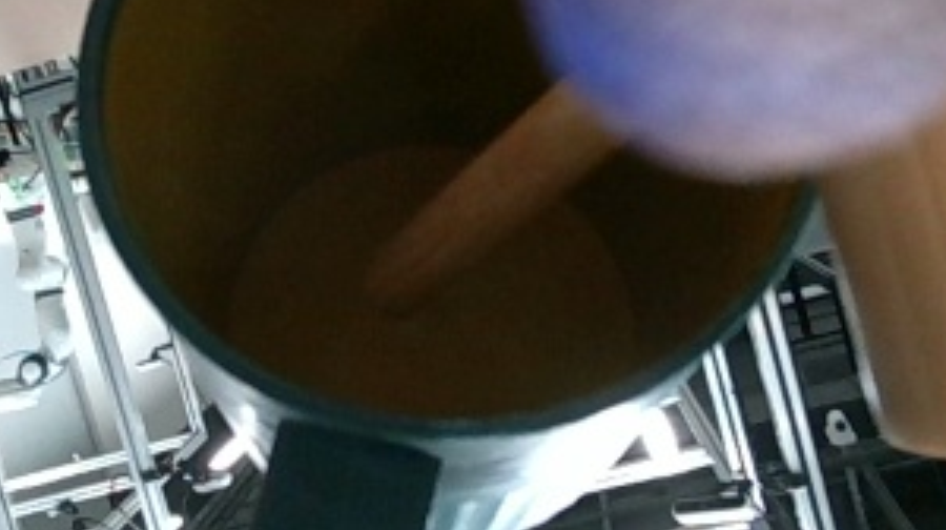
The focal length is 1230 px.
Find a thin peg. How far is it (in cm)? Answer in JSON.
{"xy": [487, 203], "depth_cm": 15.0}
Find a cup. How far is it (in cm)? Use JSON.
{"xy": [294, 156], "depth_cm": 19.7}
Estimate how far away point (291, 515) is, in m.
0.12
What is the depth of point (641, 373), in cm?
12.6
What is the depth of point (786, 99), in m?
0.10
